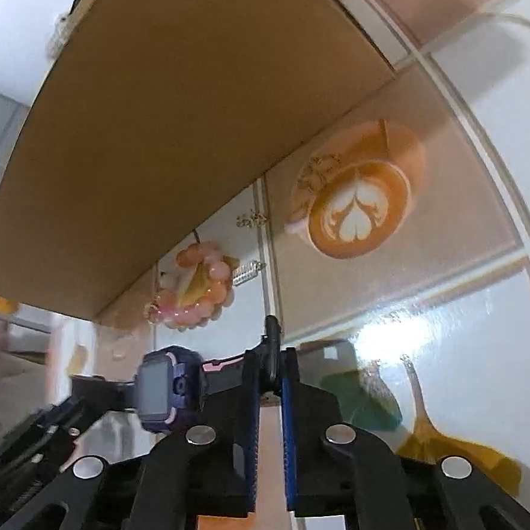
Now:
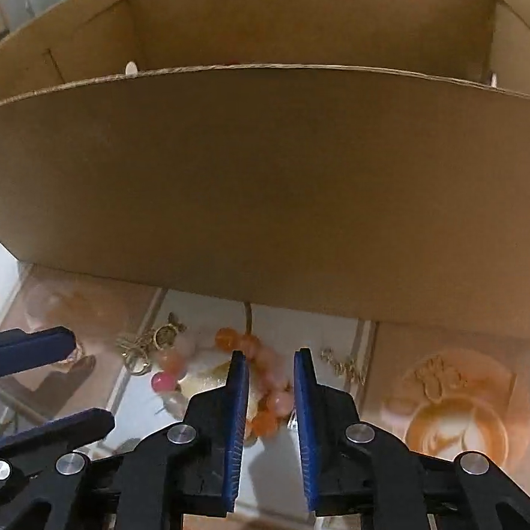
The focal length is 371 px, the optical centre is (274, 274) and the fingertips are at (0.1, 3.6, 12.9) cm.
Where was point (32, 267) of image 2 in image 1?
[97, 317]
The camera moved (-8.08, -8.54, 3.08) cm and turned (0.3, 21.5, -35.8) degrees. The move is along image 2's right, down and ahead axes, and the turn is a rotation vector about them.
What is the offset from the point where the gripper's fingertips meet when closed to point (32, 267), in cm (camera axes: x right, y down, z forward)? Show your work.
Same point in image 1: (97, 317)
Lens distortion: too large to triangulate
Depth ~ 16.4 cm
Right of the camera ~ -12.7 cm
Down from the camera ~ -0.3 cm
From the fingertips = (right, down, depth) - fingertips = (-12.7, -0.3, 16.4) - (0.1, 3.6, 12.9) = (-12.8, -3.9, 3.5) cm
Would closing now pinch that exact spot? no
